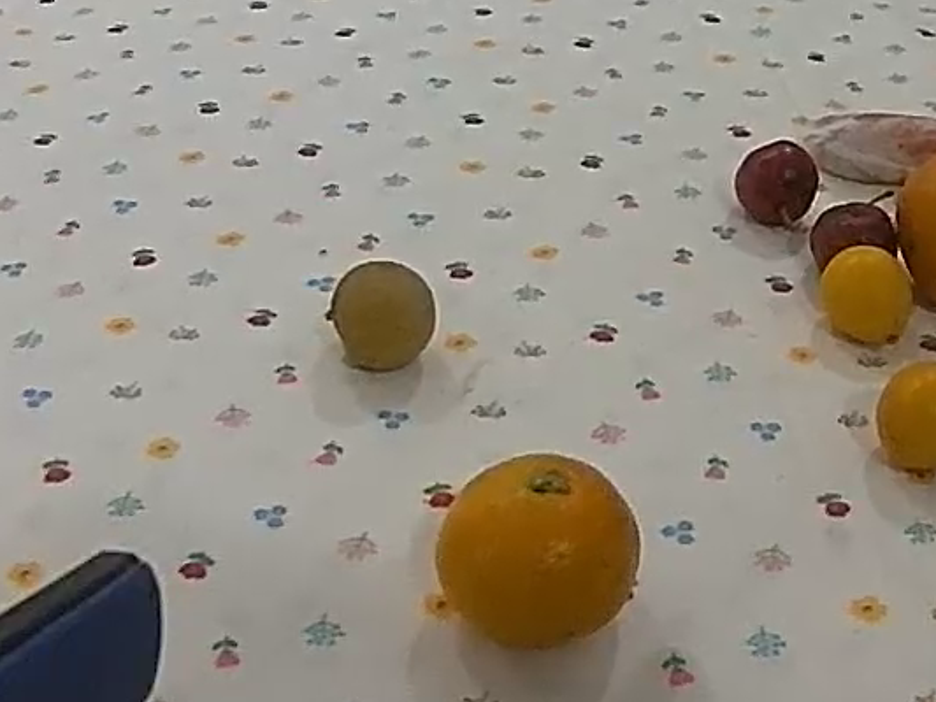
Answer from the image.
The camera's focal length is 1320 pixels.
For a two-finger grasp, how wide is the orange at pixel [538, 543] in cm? approximately 4.0 cm
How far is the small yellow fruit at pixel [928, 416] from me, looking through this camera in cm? approximately 30.4 cm
